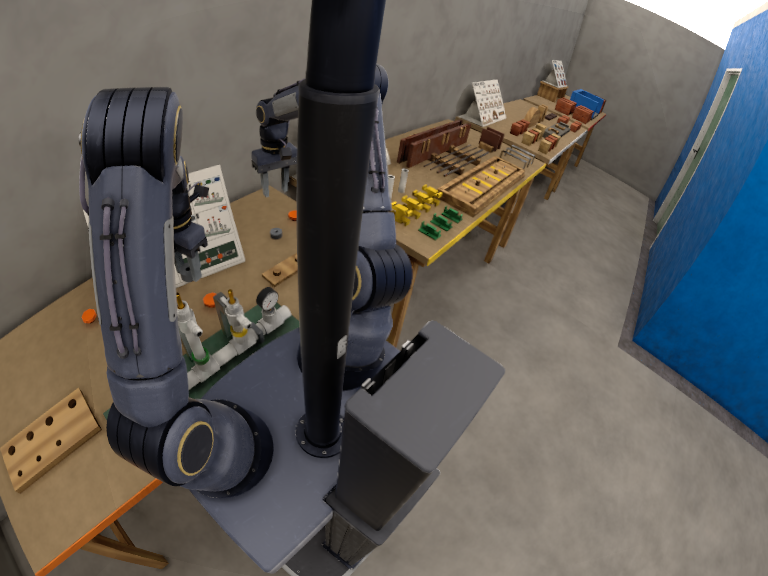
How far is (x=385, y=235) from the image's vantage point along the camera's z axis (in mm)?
591

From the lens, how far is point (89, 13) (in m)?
0.551

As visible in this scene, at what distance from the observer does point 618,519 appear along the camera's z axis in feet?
4.448

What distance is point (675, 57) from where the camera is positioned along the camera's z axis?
9.789 feet

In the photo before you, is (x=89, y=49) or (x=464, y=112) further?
(x=464, y=112)

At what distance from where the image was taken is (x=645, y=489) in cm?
146.6

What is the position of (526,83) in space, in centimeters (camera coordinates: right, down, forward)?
(136.4, -195.8, 310.2)

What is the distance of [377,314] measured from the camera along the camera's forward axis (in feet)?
2.044

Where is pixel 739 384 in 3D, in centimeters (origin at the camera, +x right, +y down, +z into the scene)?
(242.6, 65.9, 172.6)

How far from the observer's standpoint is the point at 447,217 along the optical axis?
1418mm

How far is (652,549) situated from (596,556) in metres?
0.371

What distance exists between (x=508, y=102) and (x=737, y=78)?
7.678 ft

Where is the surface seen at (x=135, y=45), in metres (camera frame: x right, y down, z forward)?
(-0.659, -0.643, 0.711)

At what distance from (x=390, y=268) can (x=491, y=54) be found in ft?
8.040

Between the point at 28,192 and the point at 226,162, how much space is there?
69.3cm

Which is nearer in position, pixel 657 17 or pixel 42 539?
pixel 42 539

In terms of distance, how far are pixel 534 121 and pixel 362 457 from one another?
2830 mm

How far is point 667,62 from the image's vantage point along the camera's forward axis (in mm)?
3088

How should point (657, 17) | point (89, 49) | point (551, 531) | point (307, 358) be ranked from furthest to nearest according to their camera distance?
point (657, 17) → point (551, 531) → point (89, 49) → point (307, 358)

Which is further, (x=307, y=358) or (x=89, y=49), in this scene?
(x=89, y=49)

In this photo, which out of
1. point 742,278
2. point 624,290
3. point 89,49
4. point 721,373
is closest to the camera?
point 89,49

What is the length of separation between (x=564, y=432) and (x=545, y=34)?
11.126ft

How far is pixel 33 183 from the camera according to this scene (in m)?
0.673
